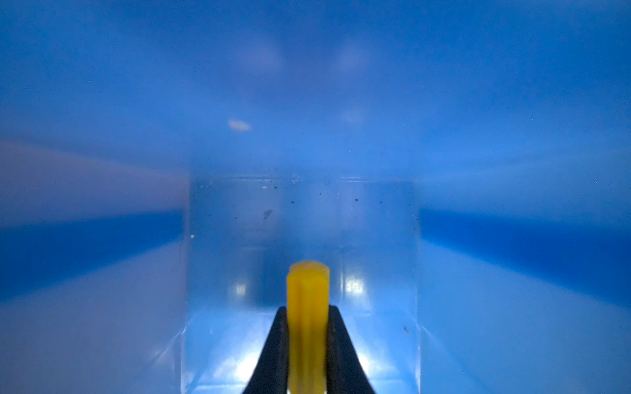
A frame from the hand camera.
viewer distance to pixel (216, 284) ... 12.0 cm
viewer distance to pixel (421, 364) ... 12.3 cm
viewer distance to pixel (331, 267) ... 12.4 cm
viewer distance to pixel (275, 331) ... 7.4 cm
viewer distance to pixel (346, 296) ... 12.4 cm
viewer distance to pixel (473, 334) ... 8.9 cm
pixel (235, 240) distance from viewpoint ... 12.1 cm
